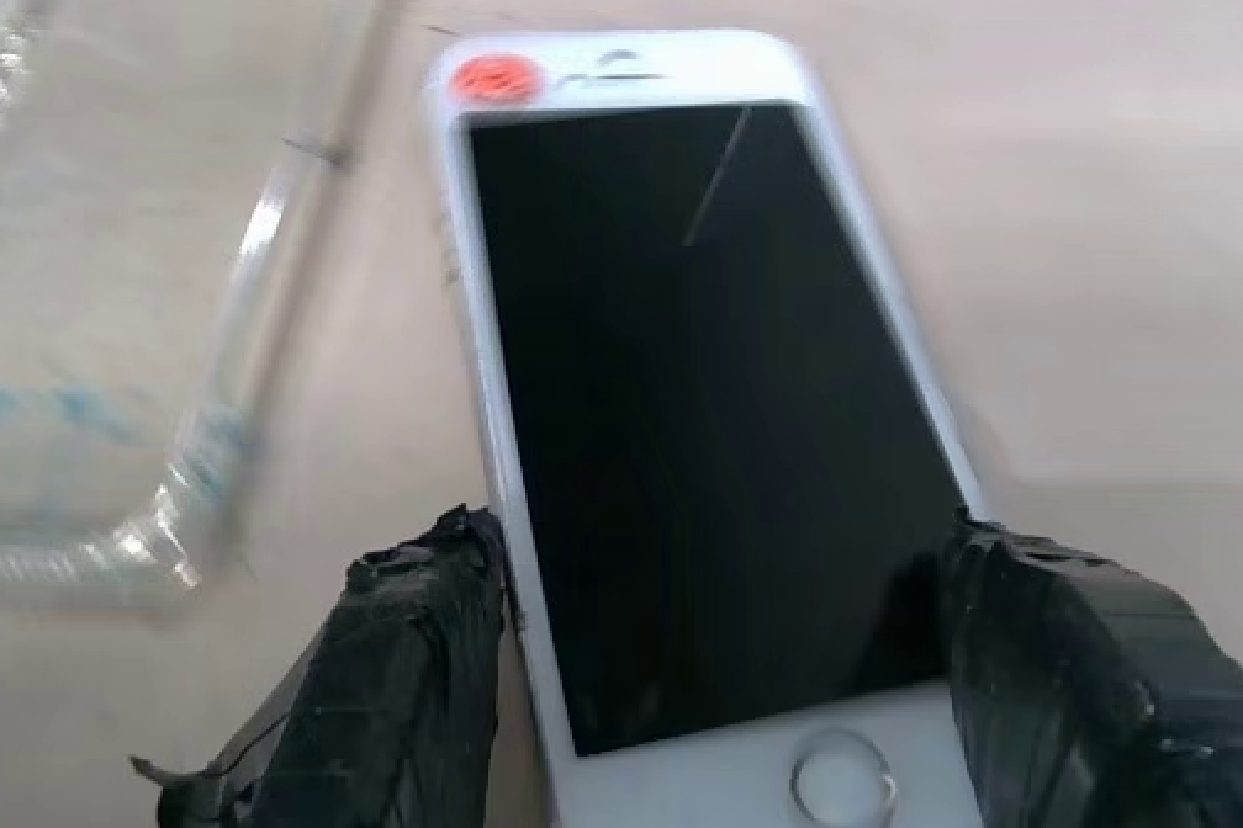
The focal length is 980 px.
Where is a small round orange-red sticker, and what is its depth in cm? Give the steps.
Pixel: (494, 77)
Edges: (449, 82), (540, 75)
Span in the image = sqrt((540 - 449)^2 + (82 - 75)^2) = 91 px
Actual span: about 1.3 cm
Distance from the camera = focal length * actual span / span in the image = 980 * 1.3 / 91 = 14.0 cm
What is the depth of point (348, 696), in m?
0.066
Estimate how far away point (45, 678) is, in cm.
10.0
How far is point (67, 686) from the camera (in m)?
0.100
